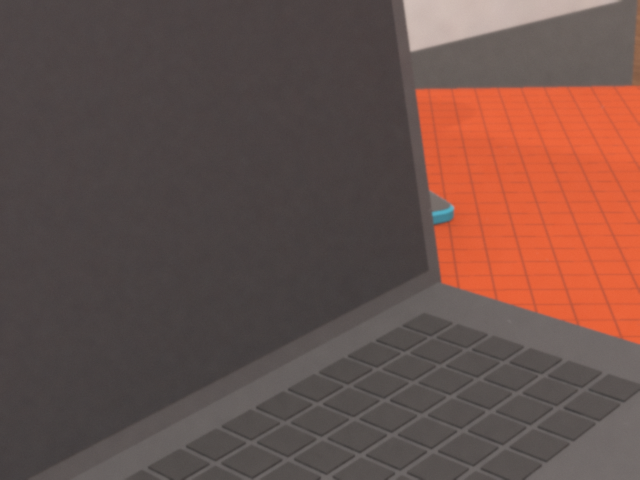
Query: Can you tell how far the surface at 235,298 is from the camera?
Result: 520 mm
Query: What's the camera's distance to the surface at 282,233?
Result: 538 mm
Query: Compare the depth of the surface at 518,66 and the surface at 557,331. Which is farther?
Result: the surface at 518,66
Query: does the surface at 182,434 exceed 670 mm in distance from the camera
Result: no
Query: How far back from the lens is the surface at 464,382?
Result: 524 mm
